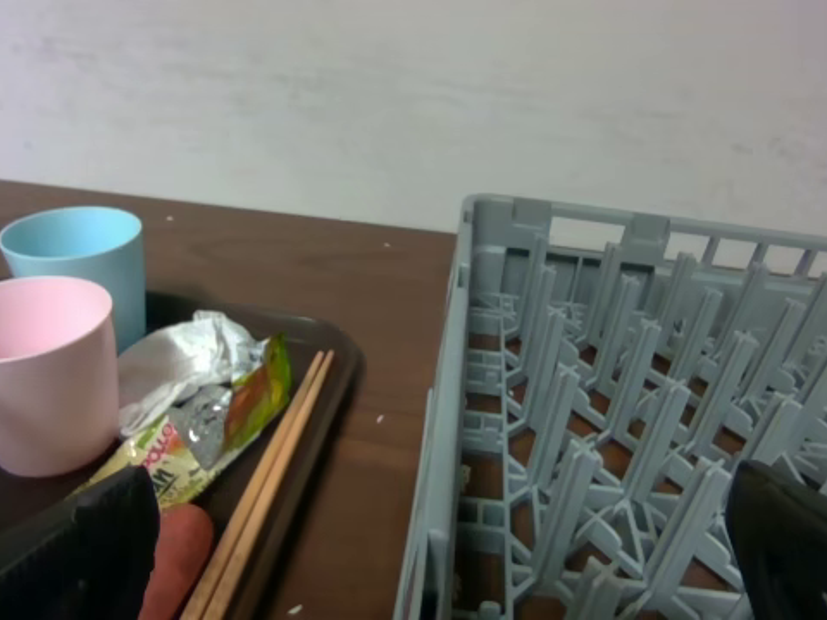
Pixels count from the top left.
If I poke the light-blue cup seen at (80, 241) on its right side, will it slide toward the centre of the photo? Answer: no
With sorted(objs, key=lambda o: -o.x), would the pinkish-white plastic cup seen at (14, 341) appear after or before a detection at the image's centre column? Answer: after
